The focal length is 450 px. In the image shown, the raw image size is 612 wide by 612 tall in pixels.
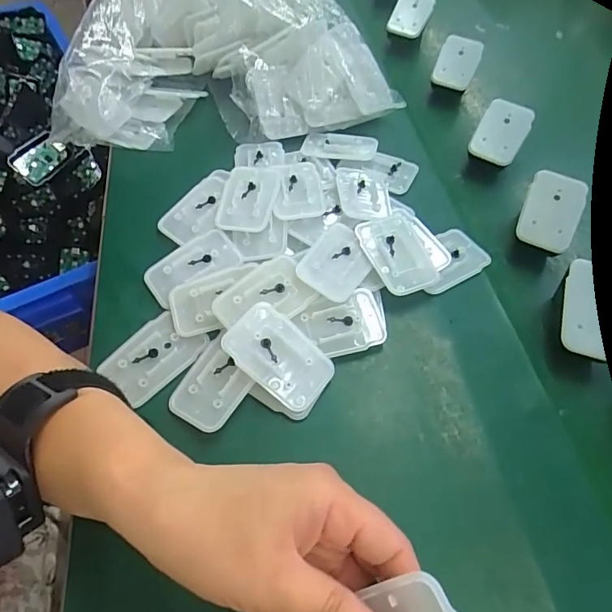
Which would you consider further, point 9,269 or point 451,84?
point 9,269

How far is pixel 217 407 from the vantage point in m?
0.28

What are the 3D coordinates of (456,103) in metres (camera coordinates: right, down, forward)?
(0.159, -0.214, 0.479)

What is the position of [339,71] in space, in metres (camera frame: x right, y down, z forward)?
(0.031, -0.213, 0.413)

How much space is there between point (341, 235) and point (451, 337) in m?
0.11

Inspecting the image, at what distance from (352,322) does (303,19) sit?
27.7 centimetres

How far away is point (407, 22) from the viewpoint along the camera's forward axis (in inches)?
20.05

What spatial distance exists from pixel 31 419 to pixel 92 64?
0.35 m

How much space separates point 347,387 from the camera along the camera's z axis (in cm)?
29.6

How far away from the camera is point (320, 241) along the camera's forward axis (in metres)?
0.34

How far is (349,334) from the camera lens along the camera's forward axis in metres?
0.31

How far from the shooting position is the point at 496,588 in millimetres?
232

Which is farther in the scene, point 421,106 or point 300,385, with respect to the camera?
point 421,106

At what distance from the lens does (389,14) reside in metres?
0.52

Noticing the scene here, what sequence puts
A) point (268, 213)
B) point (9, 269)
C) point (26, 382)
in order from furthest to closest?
point (9, 269) > point (268, 213) > point (26, 382)

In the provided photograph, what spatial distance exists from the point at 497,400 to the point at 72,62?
0.45m

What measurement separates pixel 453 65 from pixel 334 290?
11.79 inches

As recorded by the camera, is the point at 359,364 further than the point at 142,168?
No

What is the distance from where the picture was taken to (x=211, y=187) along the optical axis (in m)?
0.38

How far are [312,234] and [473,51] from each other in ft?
0.93

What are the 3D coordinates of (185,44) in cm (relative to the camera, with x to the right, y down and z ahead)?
(-12.6, -27.4, 47.5)

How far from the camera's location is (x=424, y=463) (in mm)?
273

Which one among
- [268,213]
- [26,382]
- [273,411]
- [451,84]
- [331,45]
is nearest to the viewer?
[26,382]
